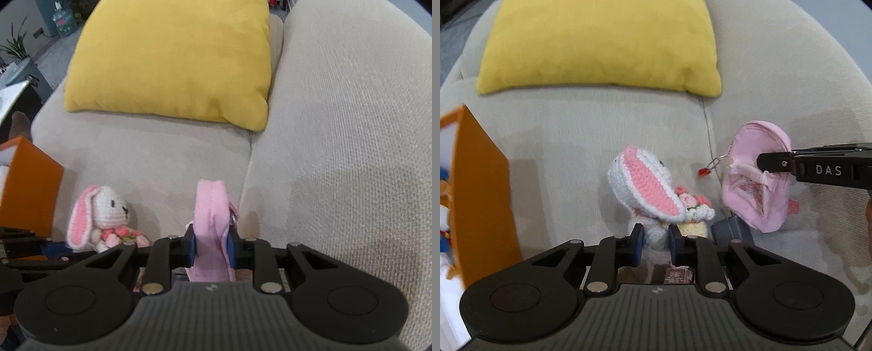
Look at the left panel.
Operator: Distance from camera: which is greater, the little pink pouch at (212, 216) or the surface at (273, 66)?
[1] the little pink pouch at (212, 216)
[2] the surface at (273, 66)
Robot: 2
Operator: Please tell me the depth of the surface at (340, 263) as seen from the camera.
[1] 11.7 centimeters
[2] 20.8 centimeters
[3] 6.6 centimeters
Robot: 3
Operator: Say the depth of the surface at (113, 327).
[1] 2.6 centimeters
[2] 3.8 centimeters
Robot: 2
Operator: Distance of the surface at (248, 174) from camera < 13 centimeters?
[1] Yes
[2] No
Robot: 2
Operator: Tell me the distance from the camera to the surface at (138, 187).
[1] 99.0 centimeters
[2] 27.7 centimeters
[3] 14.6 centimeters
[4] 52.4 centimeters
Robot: 2
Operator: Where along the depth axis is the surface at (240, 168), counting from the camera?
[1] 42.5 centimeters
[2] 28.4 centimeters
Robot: 2
